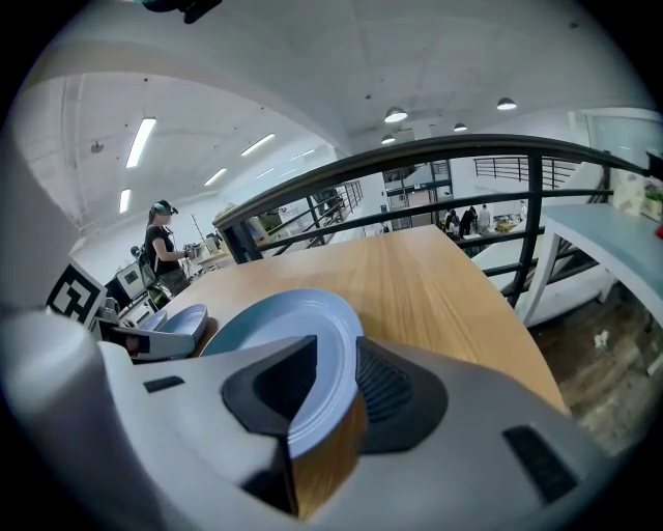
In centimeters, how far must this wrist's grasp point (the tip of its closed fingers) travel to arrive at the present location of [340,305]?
8.3

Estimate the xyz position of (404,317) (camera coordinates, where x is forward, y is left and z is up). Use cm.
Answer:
(18.9, -8.7, -7.6)

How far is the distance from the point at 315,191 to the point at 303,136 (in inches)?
189.17

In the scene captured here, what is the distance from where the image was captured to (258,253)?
31.30 inches

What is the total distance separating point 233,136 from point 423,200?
23.988 ft

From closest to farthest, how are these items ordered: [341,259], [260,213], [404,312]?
[404,312] < [341,259] < [260,213]

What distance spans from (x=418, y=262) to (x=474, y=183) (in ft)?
24.442

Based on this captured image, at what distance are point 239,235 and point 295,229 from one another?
87.8cm

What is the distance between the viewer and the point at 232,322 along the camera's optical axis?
8.86 inches

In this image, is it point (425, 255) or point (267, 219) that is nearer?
point (425, 255)

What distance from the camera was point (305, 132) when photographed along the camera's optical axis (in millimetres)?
3712

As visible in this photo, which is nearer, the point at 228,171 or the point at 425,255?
the point at 425,255

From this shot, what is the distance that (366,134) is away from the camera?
4.625 meters

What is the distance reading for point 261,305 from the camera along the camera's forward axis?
0.255 metres

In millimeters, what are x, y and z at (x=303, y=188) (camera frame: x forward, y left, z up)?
(542, 131, 269)

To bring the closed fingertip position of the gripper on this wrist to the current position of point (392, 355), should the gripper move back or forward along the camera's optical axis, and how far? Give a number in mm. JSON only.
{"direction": "back", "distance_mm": 33}

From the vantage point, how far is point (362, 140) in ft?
15.848

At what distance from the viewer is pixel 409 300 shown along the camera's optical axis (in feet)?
0.696

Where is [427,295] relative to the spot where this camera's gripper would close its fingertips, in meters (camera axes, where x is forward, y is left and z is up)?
(0.102, -0.138, 0.002)

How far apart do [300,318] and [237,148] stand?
5.838 meters

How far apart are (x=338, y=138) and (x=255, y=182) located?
3.223 metres

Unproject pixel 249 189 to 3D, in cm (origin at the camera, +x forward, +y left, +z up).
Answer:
(496.8, 326.9, 260.9)

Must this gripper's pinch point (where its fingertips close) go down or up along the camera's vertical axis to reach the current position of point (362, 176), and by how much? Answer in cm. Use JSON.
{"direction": "up", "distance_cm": 33.6}

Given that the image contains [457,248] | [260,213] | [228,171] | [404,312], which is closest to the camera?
[404,312]

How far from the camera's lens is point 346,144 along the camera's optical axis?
4598 millimetres

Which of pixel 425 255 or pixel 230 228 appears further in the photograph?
pixel 230 228

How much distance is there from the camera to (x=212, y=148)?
10.827 ft
